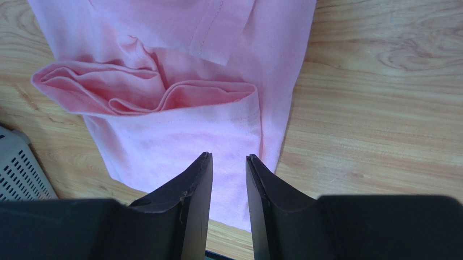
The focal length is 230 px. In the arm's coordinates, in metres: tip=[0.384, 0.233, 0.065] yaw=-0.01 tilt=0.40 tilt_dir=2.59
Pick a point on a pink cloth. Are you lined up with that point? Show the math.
Pink cloth: pixel (174, 71)
Where the gripper would land: (242, 126)
Offset right in the image ≈ -0.054 m
Offset up in the image ≈ 0.033 m
Image right, in the arm's axes = (cos(yaw), sin(yaw)) = (cos(-0.01), sin(-0.01)) = (1.000, -0.010)
Image up, in the arm's axes = (-sin(yaw), cos(yaw)) = (0.010, 1.000)
Move = offset right * image right + offset up * image up = -0.054 * (1.000, -0.010) + 0.033 * (0.010, 1.000) = (-0.054, 0.034) m
New position = tip + move = (0.384, 0.233) + (-0.054, 0.034) = (0.330, 0.267) m
Length of the move = sqrt((-0.054)^2 + 0.034^2) = 0.064 m
Lined up (within 0.02 m)? 0.064 >= 0.02, so no
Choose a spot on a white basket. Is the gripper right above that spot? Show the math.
White basket: pixel (24, 183)
Where the gripper would land: (242, 126)
Offset right in the image ≈ -0.354 m
Offset up in the image ≈ -0.190 m
Image right, in the arm's axes = (cos(yaw), sin(yaw)) = (cos(-0.01), sin(-0.01)) = (1.000, -0.010)
Image up, in the arm's axes = (-sin(yaw), cos(yaw)) = (0.010, 1.000)
Move = offset right * image right + offset up * image up = -0.354 * (1.000, -0.010) + (-0.190) * (0.010, 1.000) = (-0.356, -0.186) m
New position = tip + move = (0.384, 0.233) + (-0.356, -0.186) = (0.028, 0.047) m
Length of the move = sqrt((-0.356)^2 + (-0.186)^2) = 0.402 m
Lined up (within 0.02 m)? 0.402 >= 0.02, so no
